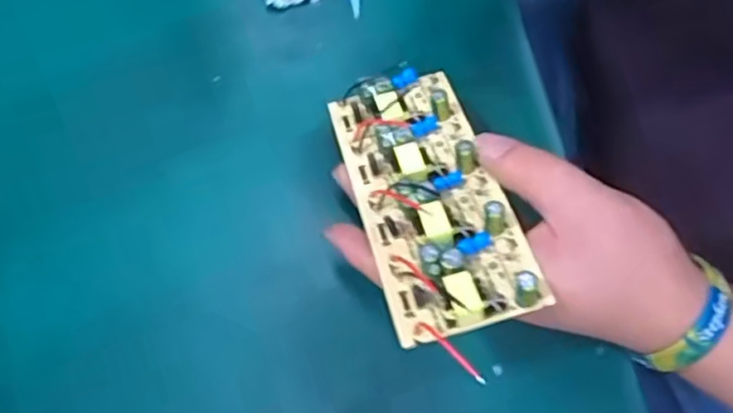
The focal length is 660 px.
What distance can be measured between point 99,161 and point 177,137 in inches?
1.87

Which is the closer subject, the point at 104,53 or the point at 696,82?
the point at 696,82

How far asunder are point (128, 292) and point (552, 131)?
26.1 centimetres

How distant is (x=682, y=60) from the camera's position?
1.091 feet

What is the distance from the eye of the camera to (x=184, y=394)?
1.199 ft

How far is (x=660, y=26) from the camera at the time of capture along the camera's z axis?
34.0 centimetres

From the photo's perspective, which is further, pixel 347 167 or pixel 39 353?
pixel 39 353

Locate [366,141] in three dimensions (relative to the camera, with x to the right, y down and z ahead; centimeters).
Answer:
(0.0, -3.1, 31.0)

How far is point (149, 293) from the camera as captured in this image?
0.383 m

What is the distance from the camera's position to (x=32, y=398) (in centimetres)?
36.5

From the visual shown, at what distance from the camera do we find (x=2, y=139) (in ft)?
1.232

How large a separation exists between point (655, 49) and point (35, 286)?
36.9 centimetres

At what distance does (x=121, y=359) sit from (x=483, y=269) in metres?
0.225

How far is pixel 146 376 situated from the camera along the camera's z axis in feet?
1.211

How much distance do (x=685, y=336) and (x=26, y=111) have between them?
36.1 cm

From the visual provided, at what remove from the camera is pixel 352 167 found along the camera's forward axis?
0.305 m

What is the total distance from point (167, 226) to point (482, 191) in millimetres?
202

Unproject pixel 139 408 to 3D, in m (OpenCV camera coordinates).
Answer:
(-0.126, 0.112, 0.364)

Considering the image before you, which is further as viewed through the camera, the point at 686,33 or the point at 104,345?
the point at 104,345

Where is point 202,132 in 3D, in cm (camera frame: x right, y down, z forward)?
(-9.9, -4.5, 39.5)

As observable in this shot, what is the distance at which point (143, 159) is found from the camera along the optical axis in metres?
0.393
